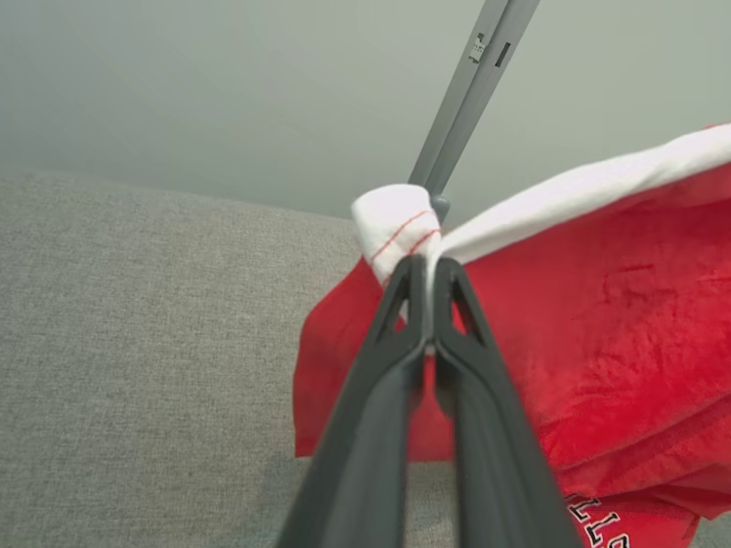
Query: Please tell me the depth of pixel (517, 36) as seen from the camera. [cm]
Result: Somewhere near 56 centimetres.
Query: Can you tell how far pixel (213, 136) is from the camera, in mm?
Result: Close to 582 millimetres.
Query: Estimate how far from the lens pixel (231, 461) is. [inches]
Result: About 9 inches.
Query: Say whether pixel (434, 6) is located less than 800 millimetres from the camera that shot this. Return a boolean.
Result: true
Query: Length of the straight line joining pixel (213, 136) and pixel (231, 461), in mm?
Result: The distance is about 456 millimetres.
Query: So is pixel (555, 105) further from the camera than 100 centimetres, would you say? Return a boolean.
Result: false
